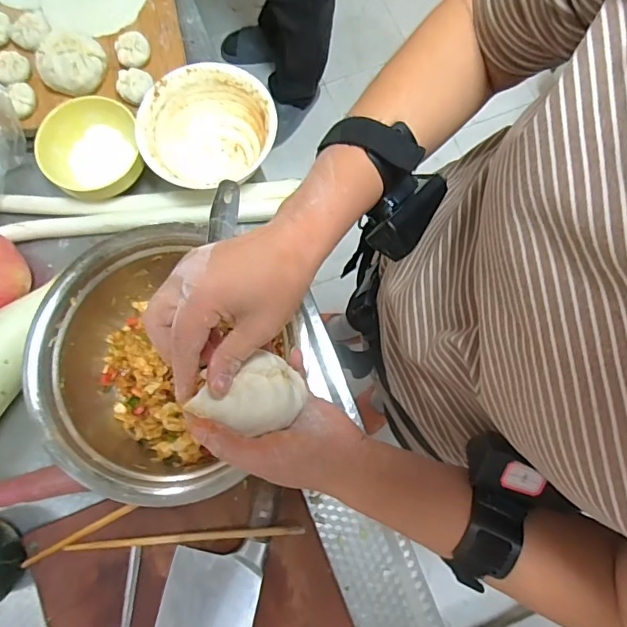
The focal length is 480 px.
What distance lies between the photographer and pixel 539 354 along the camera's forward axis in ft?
0.793

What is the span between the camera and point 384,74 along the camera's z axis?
33.0 centimetres

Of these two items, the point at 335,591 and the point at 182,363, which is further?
the point at 335,591

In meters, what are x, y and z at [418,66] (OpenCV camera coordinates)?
(0.070, -0.164, 0.317)

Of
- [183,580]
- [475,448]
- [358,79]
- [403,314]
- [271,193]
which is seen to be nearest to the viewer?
[475,448]

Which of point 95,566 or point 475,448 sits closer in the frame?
point 475,448

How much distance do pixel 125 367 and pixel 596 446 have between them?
1.476 feet

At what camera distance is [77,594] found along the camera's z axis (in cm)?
46.3

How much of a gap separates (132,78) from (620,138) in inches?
21.05

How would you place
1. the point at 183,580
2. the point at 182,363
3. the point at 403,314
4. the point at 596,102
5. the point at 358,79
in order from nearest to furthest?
1. the point at 596,102
2. the point at 182,363
3. the point at 403,314
4. the point at 183,580
5. the point at 358,79

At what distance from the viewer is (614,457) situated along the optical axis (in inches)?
8.54

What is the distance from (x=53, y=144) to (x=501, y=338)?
0.541 meters

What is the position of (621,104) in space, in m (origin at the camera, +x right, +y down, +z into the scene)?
(0.133, -0.090, 0.207)

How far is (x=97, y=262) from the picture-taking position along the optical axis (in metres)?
0.462

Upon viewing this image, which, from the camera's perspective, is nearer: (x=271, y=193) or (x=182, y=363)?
(x=182, y=363)

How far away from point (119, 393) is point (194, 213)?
0.715ft

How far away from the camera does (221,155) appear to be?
583 mm

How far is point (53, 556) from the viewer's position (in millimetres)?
469

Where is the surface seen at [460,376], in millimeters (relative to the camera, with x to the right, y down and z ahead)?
(102, 44, 333)

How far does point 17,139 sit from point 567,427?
0.603 meters

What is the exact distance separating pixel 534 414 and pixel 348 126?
21.1cm

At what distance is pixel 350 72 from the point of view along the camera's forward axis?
5.191 ft

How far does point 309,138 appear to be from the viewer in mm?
1547
